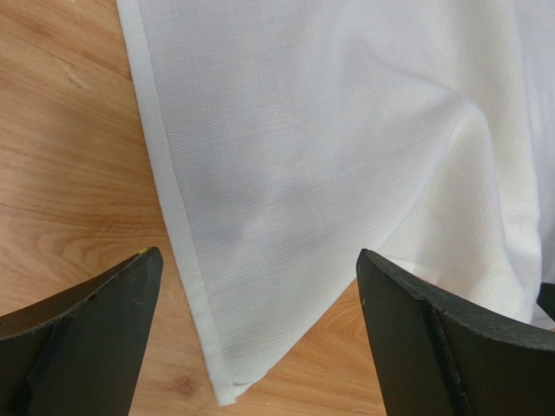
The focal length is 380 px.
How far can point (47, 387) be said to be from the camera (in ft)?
0.225

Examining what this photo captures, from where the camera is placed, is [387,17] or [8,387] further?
[387,17]

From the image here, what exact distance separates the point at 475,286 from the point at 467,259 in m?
0.020

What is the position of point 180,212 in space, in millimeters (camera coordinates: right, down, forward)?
(-48, 2, 184)

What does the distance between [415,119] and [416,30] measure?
0.053 meters

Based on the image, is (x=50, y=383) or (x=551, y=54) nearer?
(x=50, y=383)

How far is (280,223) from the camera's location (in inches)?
8.25

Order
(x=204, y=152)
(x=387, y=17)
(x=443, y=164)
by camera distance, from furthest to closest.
(x=443, y=164)
(x=387, y=17)
(x=204, y=152)

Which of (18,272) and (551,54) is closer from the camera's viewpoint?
(18,272)

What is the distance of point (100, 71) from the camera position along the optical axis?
0.521 feet

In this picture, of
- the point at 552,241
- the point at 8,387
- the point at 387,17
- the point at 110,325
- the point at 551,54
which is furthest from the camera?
the point at 552,241

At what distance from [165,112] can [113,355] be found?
113 millimetres

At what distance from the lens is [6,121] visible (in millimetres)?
146

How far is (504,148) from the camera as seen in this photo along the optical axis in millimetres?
283

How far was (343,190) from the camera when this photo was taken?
0.224 metres

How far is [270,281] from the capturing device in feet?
0.698

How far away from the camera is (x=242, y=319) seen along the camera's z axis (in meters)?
0.208

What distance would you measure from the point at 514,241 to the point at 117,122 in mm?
284

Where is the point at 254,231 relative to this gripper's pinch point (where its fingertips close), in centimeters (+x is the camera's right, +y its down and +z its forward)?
(-0.5, -0.7, 5.5)

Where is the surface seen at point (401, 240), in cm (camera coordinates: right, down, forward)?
(8.2, 2.2, 25.2)

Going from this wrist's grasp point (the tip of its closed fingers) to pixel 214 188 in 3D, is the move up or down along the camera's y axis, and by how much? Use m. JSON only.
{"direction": "up", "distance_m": 0.030}

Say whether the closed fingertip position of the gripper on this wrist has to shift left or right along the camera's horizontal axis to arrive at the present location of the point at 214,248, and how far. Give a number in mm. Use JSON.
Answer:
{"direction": "left", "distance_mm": 26}

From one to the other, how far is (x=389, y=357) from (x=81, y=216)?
0.138m

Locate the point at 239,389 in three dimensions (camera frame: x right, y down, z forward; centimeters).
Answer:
(-2.2, 10.5, 21.4)

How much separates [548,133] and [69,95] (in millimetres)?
341

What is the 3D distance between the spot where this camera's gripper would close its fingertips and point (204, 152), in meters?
0.066

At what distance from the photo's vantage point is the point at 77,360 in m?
0.080
